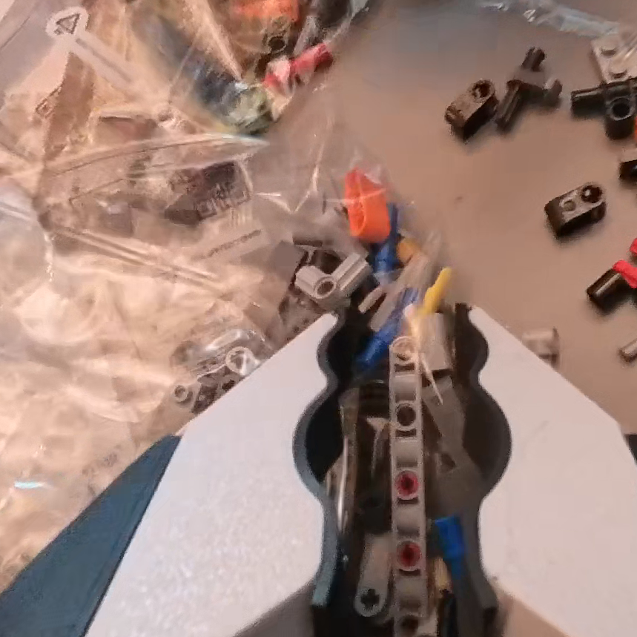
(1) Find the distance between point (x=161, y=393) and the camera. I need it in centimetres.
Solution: ~17.7 centimetres
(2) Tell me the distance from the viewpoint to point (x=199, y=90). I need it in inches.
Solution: ~8.1 inches
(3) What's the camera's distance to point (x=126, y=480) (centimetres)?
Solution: ~8.8 centimetres
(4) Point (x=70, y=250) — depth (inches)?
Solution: ~7.9 inches
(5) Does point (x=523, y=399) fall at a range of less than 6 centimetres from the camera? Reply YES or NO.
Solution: NO
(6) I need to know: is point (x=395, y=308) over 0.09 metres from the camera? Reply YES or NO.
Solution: YES
